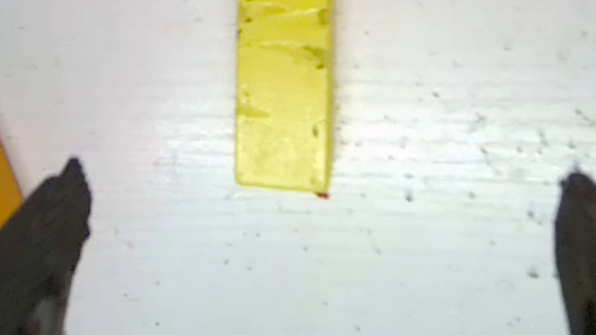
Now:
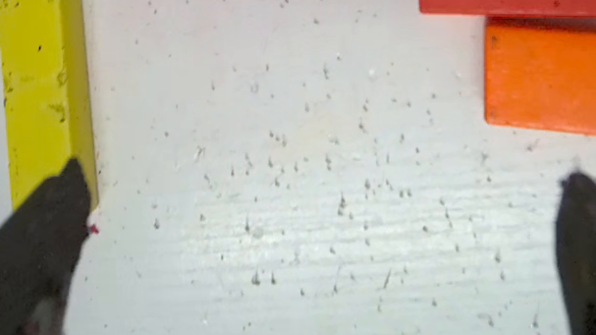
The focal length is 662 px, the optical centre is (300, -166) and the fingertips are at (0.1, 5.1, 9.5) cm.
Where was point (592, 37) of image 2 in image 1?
out of view
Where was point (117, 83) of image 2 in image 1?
[374, 25]
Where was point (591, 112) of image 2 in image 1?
out of view
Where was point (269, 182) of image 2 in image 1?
[567, 165]
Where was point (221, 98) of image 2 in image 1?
[516, 62]
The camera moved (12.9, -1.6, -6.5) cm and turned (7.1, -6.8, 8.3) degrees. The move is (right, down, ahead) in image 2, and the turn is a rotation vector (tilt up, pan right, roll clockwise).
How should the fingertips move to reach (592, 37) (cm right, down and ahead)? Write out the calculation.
In image 1: out of view, so can't triangulate
Estimated depth ≈ 20.5 cm
Right of the camera ≈ 9.0 cm
Down from the camera ≈ 5.9 cm
Offset = (right, down, depth) - fingertips = (9.0, 5.9, 20.5) - (0.1, 5.1, 9.5) = (8.9, 0.8, 11.0) cm
Between the fingers? no
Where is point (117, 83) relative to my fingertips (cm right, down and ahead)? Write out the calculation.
In image 1: (374, 25)
Lens distortion: small
Without the rotation = (374, 25) rotated by (-7.1, 6.8, -8.3) degrees = (495, 103)
Disparity in x = 495 - 117 = 378 px
Pixels from centre = 495 - 300 = 195 px
Depth = (focal length × move right - pixels from centre × move ahead) / disparity = (662 × 12.9 - 195 × (-6.5)) / 378 = (8539.8 - (-1267.5)) / 378 = 9807.3 / 378 = 25.9 cm
Right of the camera ≈ -7.2 cm
Down from the camera ≈ 9.1 cm
Offset = (right, down, depth) - fingertips = (-7.2, 9.1, 25.9) - (0.1, 5.1, 9.5) = (-7.3, 4.0, 16.4) cm
Between the fingers? no
